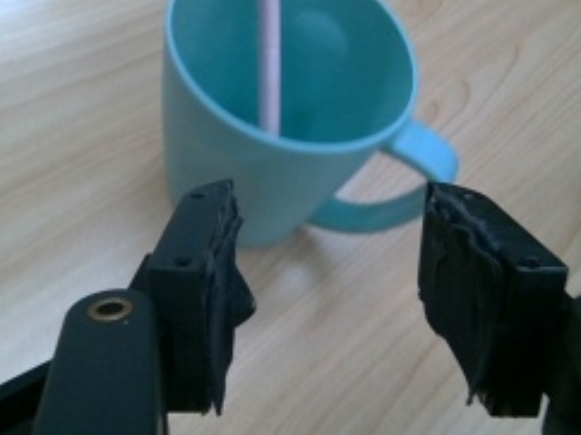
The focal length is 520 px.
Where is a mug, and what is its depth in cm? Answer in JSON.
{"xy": [346, 54], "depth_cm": 21.4}
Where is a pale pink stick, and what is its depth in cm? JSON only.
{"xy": [270, 37], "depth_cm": 18.2}
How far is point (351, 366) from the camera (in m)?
0.23
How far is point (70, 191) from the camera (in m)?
0.24
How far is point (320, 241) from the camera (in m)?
0.26
